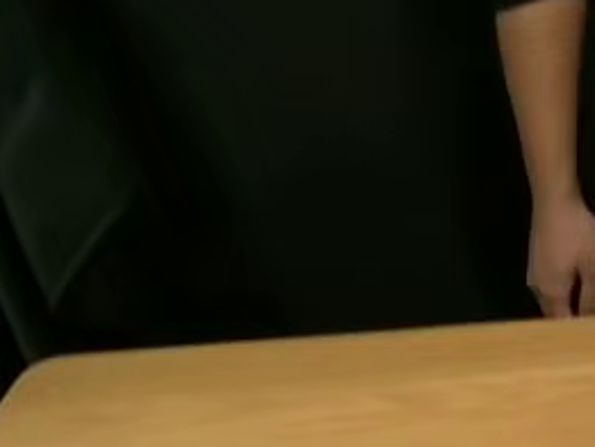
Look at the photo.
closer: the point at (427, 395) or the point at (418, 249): The point at (427, 395)
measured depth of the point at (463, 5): 724 mm
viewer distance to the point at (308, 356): 687 mm
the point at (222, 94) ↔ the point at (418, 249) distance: 211 mm
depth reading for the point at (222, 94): 753 mm
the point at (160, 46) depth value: 743 mm
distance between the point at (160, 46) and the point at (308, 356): 271 mm
